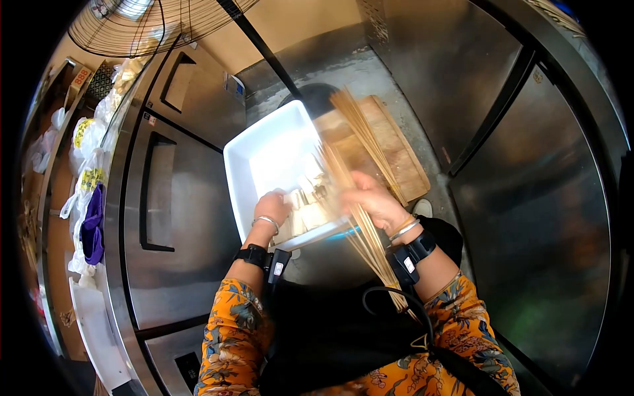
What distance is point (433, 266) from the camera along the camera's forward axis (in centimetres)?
28.0

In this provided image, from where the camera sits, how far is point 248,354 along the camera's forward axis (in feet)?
0.721

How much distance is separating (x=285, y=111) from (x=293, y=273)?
72.7cm

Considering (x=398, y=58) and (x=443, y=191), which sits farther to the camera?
(x=443, y=191)

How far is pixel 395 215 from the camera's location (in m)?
0.302

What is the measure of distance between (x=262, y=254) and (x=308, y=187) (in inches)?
6.92

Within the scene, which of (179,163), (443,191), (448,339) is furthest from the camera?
(443,191)

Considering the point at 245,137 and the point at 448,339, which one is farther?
the point at 245,137

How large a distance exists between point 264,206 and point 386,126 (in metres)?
0.381

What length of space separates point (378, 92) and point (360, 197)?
894 mm

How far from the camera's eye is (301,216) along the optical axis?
0.466 meters

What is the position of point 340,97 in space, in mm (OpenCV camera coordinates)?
(46, -320, 556)

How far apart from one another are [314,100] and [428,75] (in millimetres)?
674

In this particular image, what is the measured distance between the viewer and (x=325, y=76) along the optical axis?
1.117 m

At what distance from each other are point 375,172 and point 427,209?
391 mm

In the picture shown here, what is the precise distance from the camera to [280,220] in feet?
1.339

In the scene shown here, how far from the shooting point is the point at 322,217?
45.7cm

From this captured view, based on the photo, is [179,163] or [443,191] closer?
[179,163]

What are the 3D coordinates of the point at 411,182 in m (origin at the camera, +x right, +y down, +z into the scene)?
(0.214, -0.051, 0.475)

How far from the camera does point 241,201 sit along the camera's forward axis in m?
0.527

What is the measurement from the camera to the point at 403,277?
28.2 centimetres

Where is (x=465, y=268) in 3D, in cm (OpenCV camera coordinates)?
(61.5, 28.8, 70.7)

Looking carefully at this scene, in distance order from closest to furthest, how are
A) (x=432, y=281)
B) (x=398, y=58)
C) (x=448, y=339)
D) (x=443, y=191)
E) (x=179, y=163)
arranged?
(x=448, y=339)
(x=432, y=281)
(x=179, y=163)
(x=398, y=58)
(x=443, y=191)
